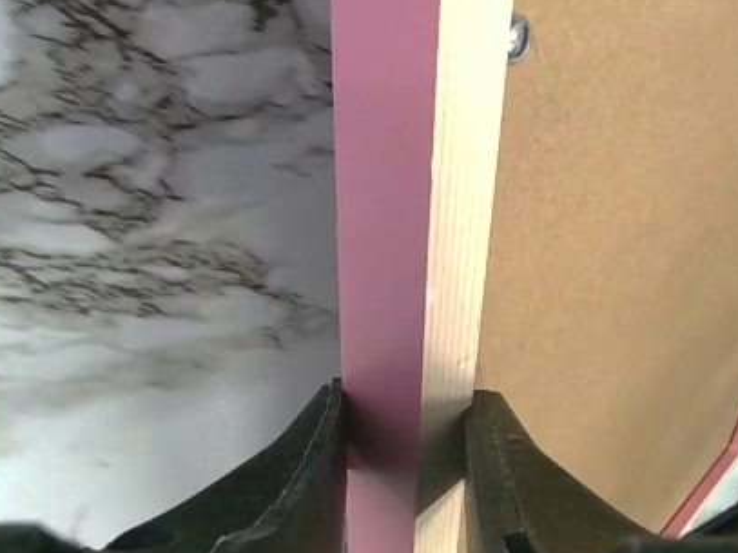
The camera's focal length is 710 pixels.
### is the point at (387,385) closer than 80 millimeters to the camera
No

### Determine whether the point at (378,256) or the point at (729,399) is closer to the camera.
It's the point at (378,256).

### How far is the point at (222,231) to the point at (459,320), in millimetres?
About 96 millimeters apart.

